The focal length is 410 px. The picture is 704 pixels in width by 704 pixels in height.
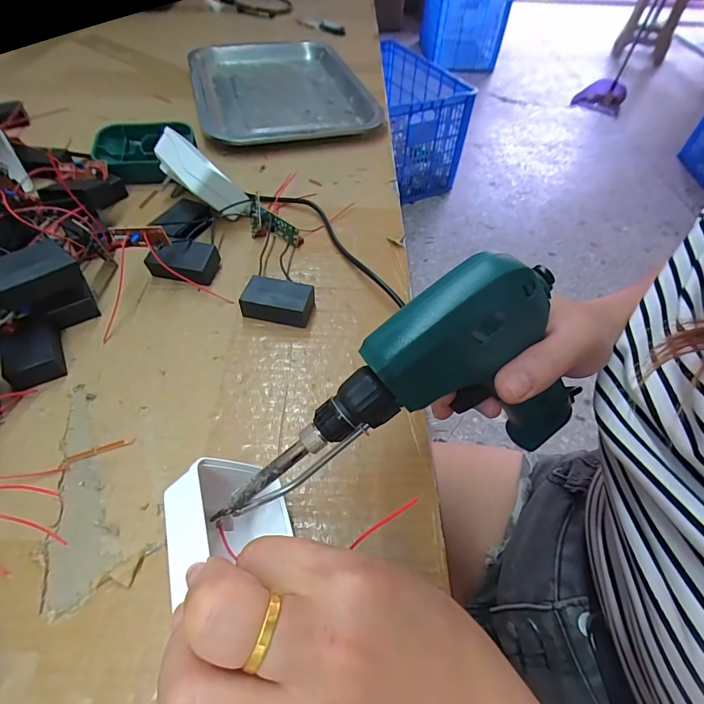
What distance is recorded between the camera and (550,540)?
13.45 inches

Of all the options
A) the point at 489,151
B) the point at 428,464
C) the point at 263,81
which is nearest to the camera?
the point at 428,464

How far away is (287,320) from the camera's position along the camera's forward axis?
295mm

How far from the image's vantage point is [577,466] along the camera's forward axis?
391mm

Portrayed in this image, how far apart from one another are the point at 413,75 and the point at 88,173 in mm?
2141

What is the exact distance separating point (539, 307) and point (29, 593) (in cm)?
27.5

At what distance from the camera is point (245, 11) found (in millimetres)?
823

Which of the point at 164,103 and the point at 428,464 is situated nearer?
the point at 428,464

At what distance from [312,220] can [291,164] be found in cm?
9.3

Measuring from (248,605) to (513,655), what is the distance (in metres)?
0.321

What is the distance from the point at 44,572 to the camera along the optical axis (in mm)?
195

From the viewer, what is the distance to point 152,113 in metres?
0.557

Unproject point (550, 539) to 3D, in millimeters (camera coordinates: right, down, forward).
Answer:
(167, 158, 342)

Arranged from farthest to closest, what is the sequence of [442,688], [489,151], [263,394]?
[489,151] → [263,394] → [442,688]

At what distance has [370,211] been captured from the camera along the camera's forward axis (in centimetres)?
39.1

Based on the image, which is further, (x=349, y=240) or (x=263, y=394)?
(x=349, y=240)

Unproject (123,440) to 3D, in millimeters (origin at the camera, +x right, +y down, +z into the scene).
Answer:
(-133, 52, 237)

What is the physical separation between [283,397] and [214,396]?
4.4 centimetres

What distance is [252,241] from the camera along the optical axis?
1.171 ft

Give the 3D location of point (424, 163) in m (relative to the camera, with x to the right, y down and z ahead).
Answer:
(0.332, -0.865, 1.864)

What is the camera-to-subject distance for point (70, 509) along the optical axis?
0.700ft

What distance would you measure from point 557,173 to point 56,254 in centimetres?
254.4

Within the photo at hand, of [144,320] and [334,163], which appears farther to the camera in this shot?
[334,163]
